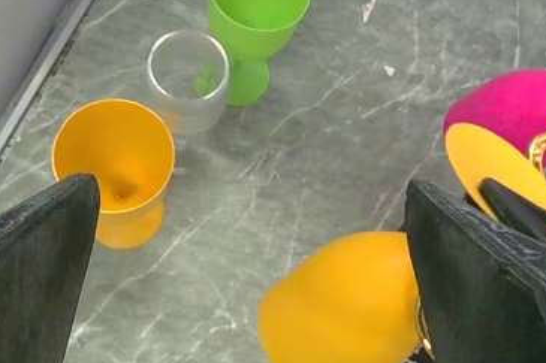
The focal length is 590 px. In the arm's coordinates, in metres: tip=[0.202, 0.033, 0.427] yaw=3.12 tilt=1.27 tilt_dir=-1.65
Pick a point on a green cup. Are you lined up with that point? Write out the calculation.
Green cup: at (259, 0)
Spot straight below the gripper: (180, 312)
Offset right in the picture ≈ 0.051 m
Offset up in the picture ≈ 0.261 m
Picture right, in the arm's axes = (cos(yaw), sin(yaw)) = (cos(3.12), sin(3.12)) = (-1.000, 0.022)
Picture up, in the arm's axes = (-sin(yaw), cos(yaw)) = (-0.022, -1.000)
Move = offset right × picture right + offset up × picture up = 0.051 × (-1.000, 0.022) + 0.261 × (-0.022, -1.000) = (-0.057, -0.260) m
Target = tip + move = (0.202, 0.033) + (-0.057, -0.260) = (0.145, -0.227) m
Length of the move = √((-0.057)² + (-0.260)²) = 0.266 m
Lined up (within 0.02 m)? 0.266 ≥ 0.02, so no
